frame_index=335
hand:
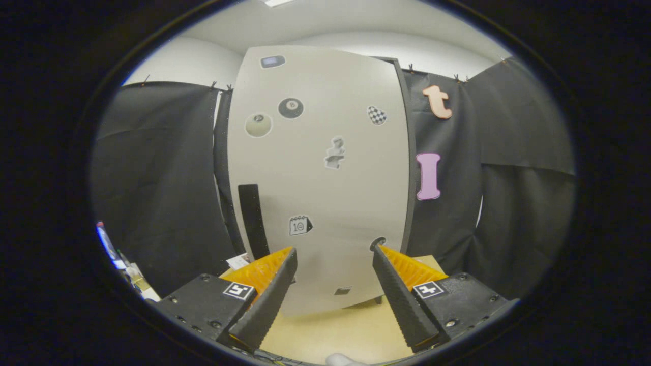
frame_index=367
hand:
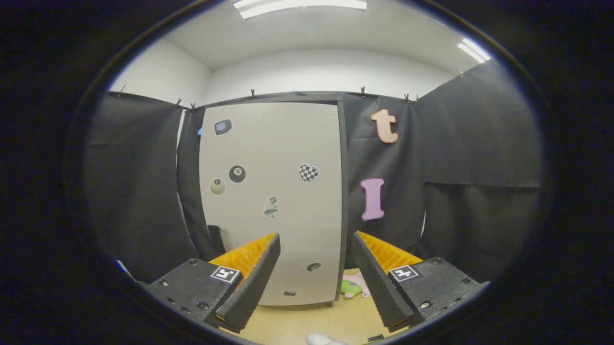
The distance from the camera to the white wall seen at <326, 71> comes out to 104.2 cm.
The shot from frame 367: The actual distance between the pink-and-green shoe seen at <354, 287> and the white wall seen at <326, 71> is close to 172.0 cm.
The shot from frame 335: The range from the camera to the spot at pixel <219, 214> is 104.6 cm.
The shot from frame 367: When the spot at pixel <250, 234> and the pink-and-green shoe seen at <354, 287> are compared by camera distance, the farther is the pink-and-green shoe seen at <354, 287>.
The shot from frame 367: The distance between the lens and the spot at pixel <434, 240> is 77.7 cm.
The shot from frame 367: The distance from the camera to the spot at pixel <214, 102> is 108.1 cm.
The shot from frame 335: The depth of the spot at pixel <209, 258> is 87.5 cm.
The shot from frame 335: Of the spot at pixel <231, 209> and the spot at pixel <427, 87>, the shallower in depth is the spot at pixel <427, 87>.
